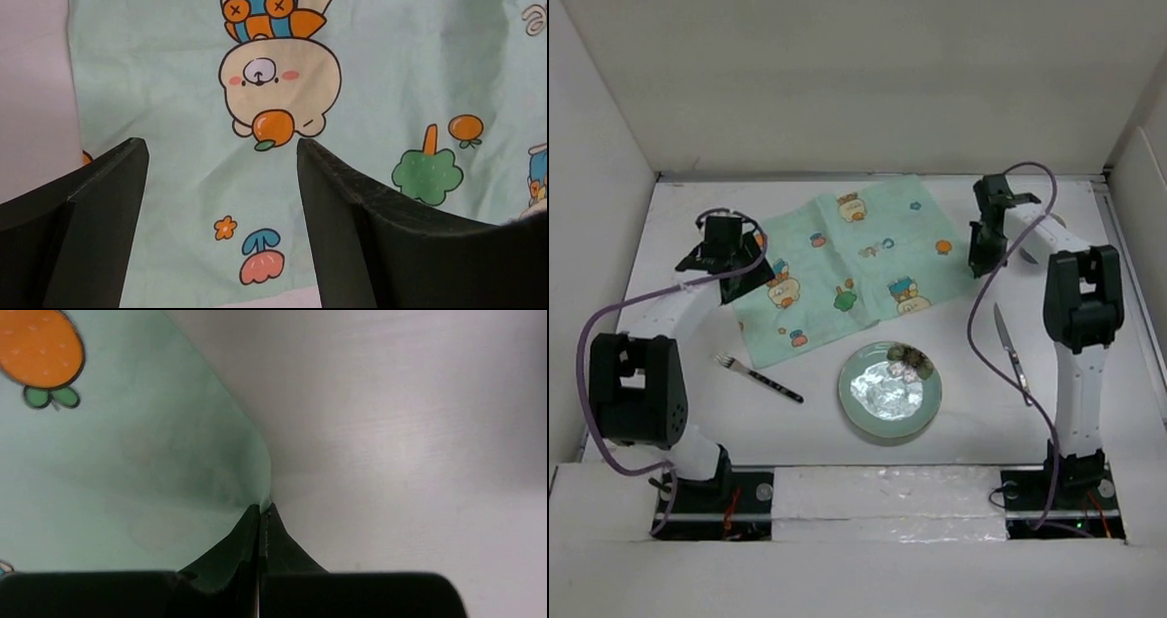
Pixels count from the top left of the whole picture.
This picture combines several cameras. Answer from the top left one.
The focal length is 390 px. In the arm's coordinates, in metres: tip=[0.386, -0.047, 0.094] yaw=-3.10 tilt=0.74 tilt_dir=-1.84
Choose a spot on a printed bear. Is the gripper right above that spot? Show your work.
Printed bear: at (277, 72)
Where the gripper would land: (186, 105)
Offset right in the picture ≈ 0.055 m
Offset up in the picture ≈ 0.017 m
Picture right, in the arm's axes = (cos(yaw), sin(yaw)) = (cos(-3.10), sin(-3.10)) = (-0.999, -0.042)
Picture up, in the arm's axes = (-sin(yaw), cos(yaw)) = (0.042, -0.999)
Move = offset right × picture right + offset up × picture up = 0.055 × (-0.999, -0.042) + 0.017 × (0.042, -0.999) = (-0.054, -0.019) m
New position = tip + move = (0.386, -0.047) + (-0.054, -0.019) = (0.332, -0.066) m
Distance to move = √((-0.054)² + (-0.019)²) = 0.057 m
Lined up (within 0.02 m)? 0.057 ≥ 0.02, so no
